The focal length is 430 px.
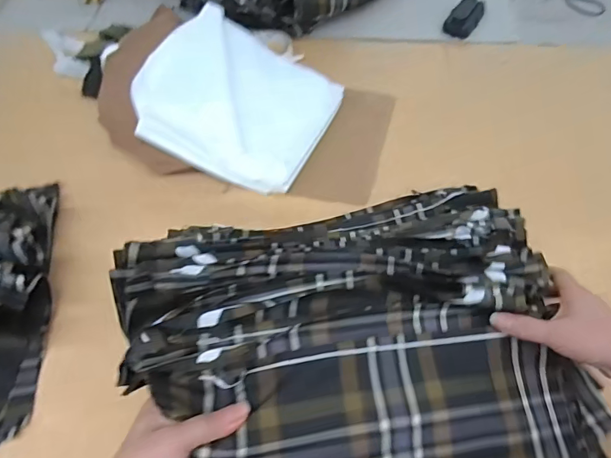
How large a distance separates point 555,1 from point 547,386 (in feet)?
2.523

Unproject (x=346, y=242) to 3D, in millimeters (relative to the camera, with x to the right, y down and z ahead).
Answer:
(44, 15, 446)

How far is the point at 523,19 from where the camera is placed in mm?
777

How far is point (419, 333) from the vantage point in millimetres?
375

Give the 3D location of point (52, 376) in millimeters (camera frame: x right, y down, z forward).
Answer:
(-254, 155, 478)

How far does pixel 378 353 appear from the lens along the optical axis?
1.173ft

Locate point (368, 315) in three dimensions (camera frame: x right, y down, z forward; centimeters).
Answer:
(5.7, 7.7, 37.3)

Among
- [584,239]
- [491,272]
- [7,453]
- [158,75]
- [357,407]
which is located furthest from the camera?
[158,75]

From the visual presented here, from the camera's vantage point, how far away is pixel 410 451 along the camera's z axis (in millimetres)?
323

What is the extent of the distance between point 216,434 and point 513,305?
269 mm

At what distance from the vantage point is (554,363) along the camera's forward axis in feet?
1.210

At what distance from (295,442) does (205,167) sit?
40.2 centimetres

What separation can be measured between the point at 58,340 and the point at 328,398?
0.321 metres

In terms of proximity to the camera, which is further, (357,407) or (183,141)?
(183,141)

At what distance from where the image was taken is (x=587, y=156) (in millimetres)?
685

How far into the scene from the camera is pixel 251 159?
1.976ft

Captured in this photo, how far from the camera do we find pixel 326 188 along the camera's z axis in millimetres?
604

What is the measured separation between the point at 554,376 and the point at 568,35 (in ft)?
2.025

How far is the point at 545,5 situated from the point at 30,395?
0.989 metres

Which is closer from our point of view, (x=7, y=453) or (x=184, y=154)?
(x=7, y=453)

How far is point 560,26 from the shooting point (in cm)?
73.9

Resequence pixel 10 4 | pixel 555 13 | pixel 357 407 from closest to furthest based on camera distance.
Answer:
pixel 357 407, pixel 555 13, pixel 10 4

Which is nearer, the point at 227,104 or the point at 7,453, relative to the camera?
the point at 7,453
